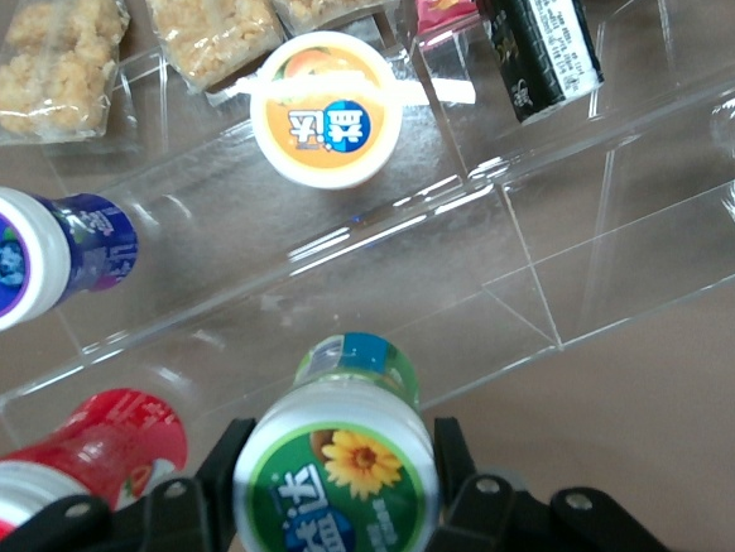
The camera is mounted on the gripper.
At what distance from the camera does point [368, 158] appear? -> Roughly 174 mm.
I'm trying to figure out how much farther back point [164, 234] is than point [89, 264]. Any idea? -> Roughly 134 mm.
please estimate depth for point [537, 441] -> Roughly 366 mm.
What's the length of the vector from point [216, 334] to point [89, 264]? -> Roughly 65 mm.
How much depth separates point [443, 320] from point [442, 171]? -> Roughly 130 mm.
How long would a straight line from point [537, 441] to point [164, 234] be? -> Roughly 314 mm.
Camera-to-point [216, 334] range? -> Roughly 209 mm.
Determine the distance from point [368, 158] to point [443, 320]. -> Roughly 76 mm.
